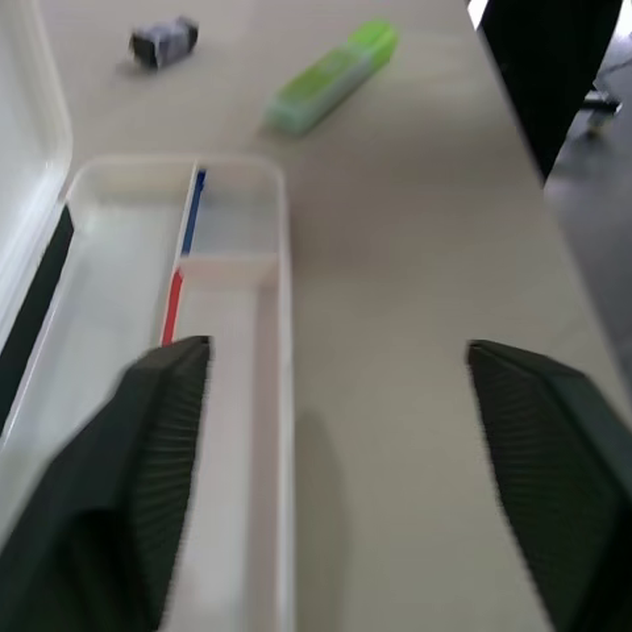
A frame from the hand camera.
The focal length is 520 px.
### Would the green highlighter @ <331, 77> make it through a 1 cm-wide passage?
no

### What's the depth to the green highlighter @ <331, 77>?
about 29 cm

